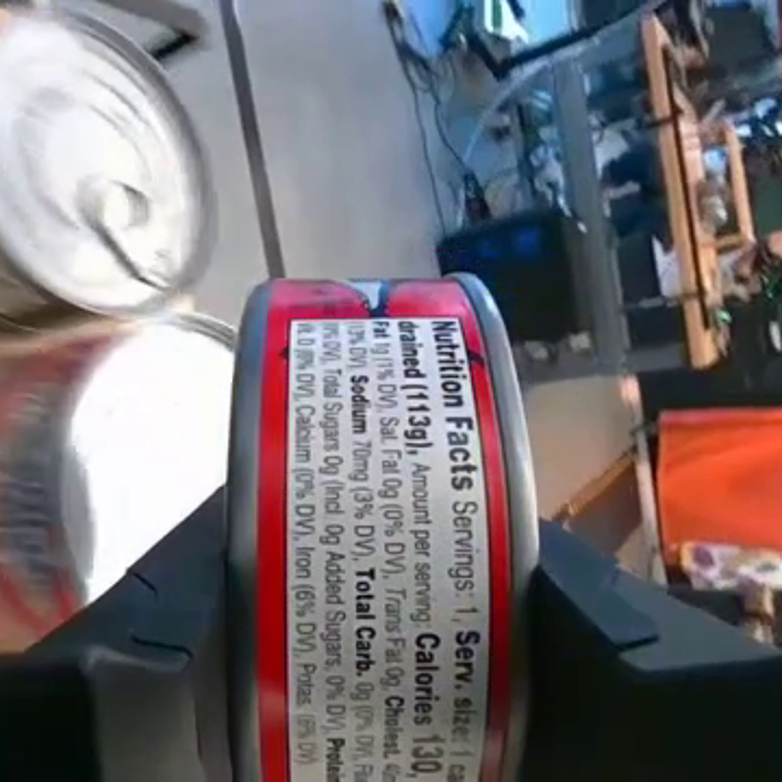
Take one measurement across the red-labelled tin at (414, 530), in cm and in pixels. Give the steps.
Physical size ≈ 3.3 cm
Endpoints: (229, 530), (535, 530)
Size in pixels = 535 − 229 = 306 px
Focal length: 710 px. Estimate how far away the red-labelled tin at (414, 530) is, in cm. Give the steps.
Depth = focal length × physical size / size in pixels = 710 × 3.3 / 306 = 7.7 cm
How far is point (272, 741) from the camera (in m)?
0.074
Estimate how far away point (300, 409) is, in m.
0.081
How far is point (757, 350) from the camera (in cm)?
318.4
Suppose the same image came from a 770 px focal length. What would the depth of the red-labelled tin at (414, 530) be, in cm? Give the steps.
Depth = focal length × physical size / size in pixels = 770 × 3.3 / 306 = 8.3 cm
